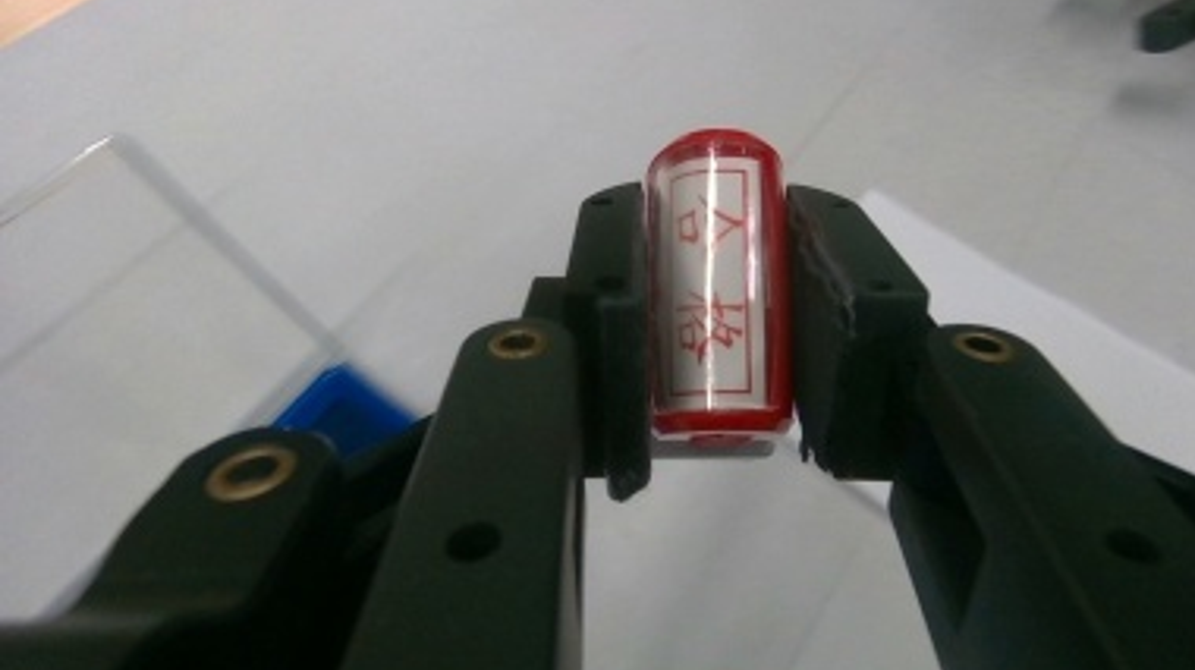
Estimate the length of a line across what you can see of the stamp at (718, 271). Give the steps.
Actual size ≈ 4.7 cm
Edge pixels: (714, 130), (723, 432)
Apparent size = sqrt((723 - 714)^2 + (432 - 130)^2) = 302 px
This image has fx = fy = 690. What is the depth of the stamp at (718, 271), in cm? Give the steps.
Distance = focal length * actual size / apparent size = 690 * 4.7 / 302 = 10.7 cm
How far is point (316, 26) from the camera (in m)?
0.300
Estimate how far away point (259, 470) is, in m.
0.062
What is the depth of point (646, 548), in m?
0.202
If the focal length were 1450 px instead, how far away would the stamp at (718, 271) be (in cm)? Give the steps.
Distance = focal length * actual size / apparent size = 1450 * 4.7 / 302 = 22.6 cm
